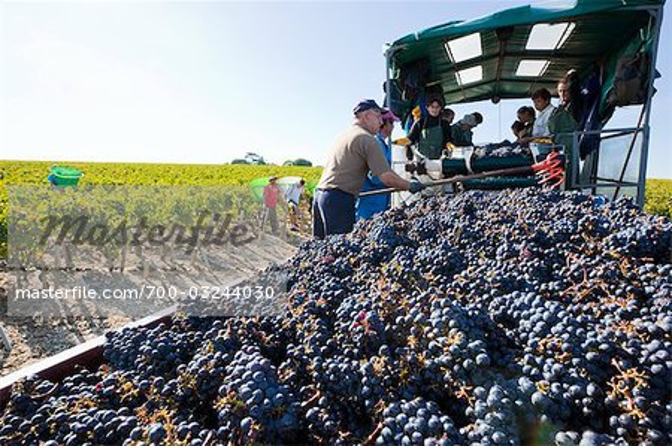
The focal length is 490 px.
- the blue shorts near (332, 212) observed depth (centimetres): 433.3
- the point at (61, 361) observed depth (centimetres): 225.7
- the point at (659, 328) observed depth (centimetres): 171.2
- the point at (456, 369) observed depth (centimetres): 174.3
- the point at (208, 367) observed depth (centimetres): 191.1
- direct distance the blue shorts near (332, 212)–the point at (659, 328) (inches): 114.2
